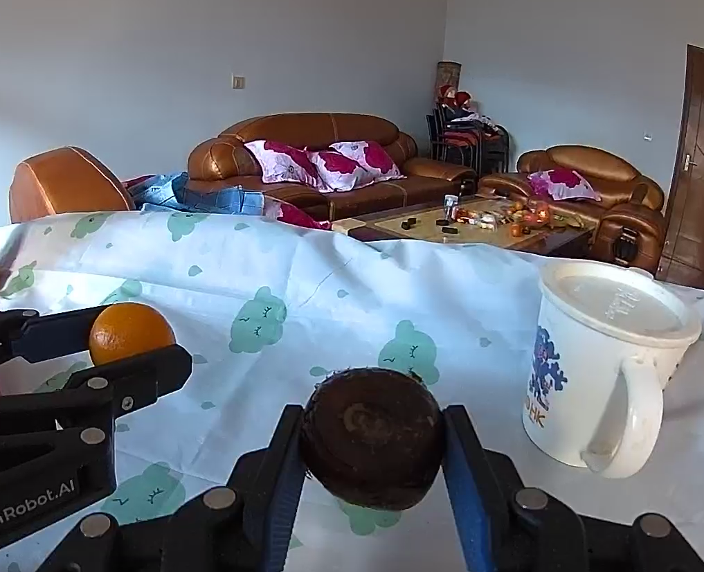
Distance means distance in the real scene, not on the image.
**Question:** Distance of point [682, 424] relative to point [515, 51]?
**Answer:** Around 4443 mm

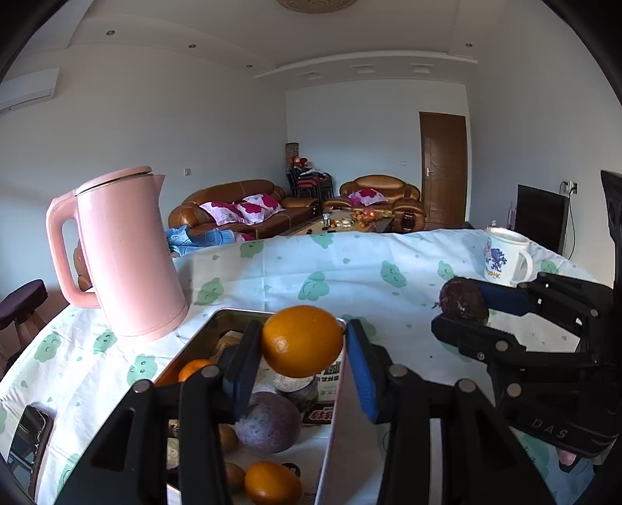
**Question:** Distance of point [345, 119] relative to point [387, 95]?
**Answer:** Around 957 mm

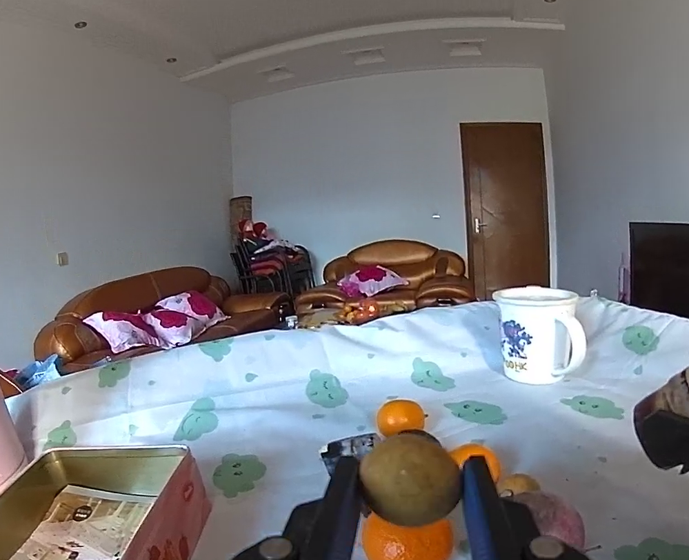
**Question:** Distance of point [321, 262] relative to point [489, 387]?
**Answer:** Around 4252 mm

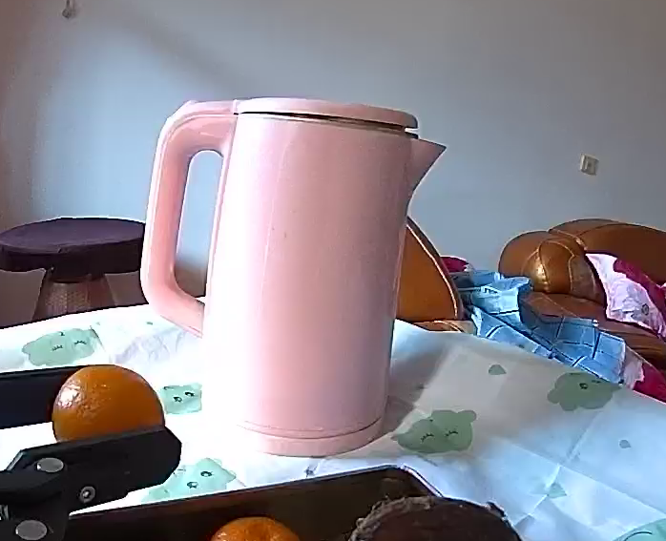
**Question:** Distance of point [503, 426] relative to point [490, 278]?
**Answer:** Around 1189 mm

